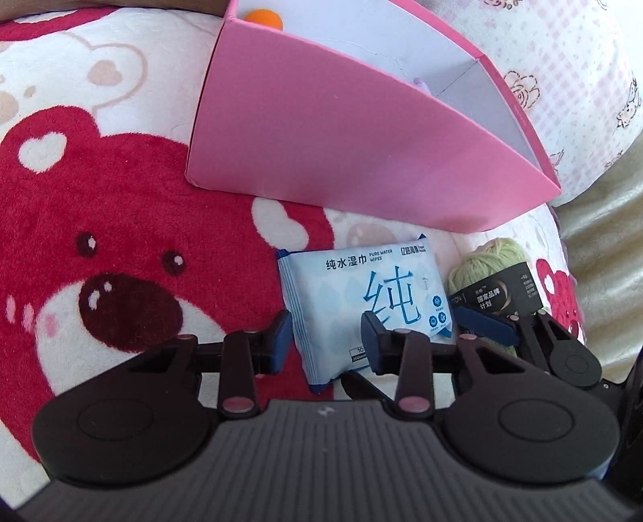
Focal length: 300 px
Q1. Compute the norm of the vector from the bear blanket near (100, 224) to the orange ball near (263, 16).
A1. Around 8.7 inches.

Q2. what is distance of the point at (545, 223) to the camera
A2. Around 17.0 inches.

Q3. What distance is the orange ball near (263, 16) from the camera at?
A3. Around 8.1 inches.

Q4. From this vantage point, how far off is the bear blanket near (100, 224)?
A4. Around 5.0 inches.

